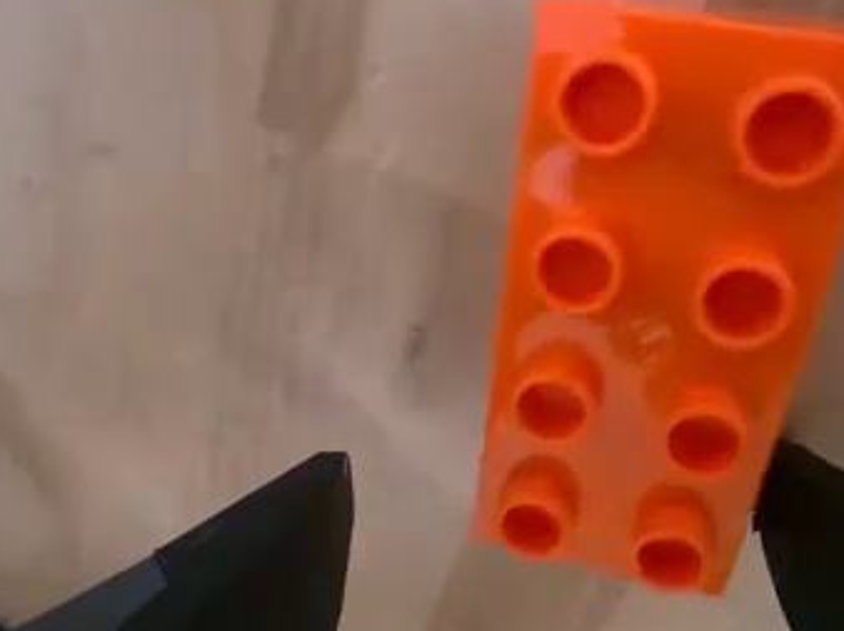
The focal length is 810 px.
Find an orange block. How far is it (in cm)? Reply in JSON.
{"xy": [702, 125], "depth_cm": 7.5}
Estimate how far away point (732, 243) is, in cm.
7.9
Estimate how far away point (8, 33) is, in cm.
11.4
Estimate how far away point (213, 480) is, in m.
0.146
